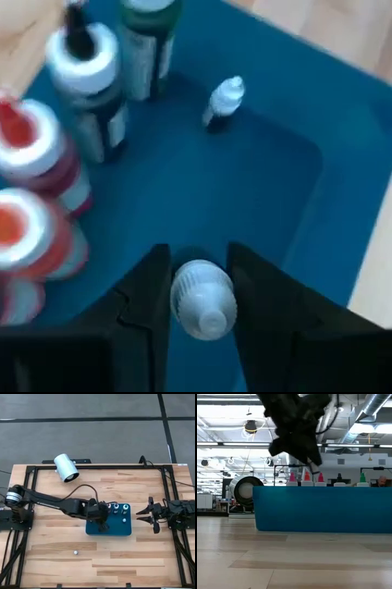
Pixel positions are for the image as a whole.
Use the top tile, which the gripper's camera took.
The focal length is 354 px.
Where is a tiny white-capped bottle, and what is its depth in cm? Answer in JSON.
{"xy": [202, 300], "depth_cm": 8.4}
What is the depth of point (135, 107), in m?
0.247
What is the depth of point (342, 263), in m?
0.182
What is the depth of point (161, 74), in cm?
22.2
